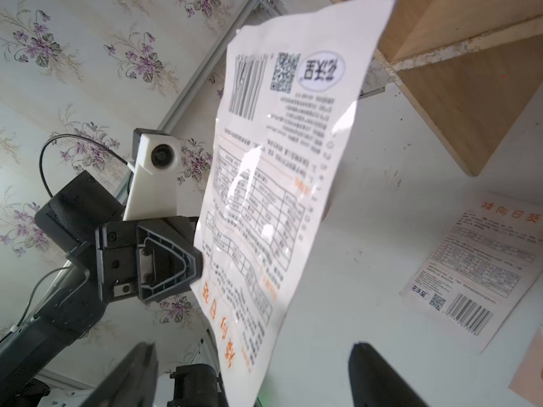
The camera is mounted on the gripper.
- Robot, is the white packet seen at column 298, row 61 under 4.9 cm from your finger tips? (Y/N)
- N
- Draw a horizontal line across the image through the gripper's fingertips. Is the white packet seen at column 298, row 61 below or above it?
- above
